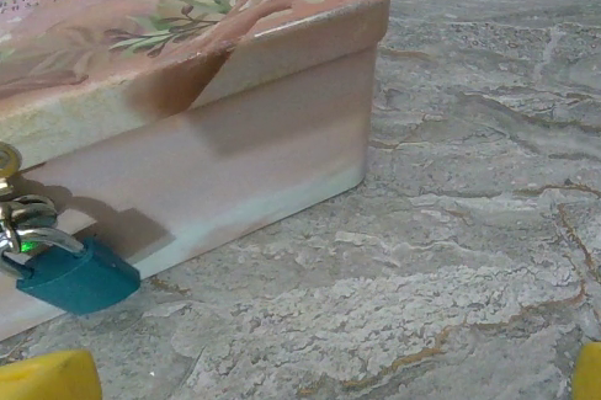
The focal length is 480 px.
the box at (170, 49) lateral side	left
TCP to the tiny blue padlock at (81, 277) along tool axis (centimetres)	4.5
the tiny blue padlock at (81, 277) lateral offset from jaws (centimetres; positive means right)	-7.3
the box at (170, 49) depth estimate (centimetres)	12.1
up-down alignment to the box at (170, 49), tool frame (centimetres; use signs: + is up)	5.2
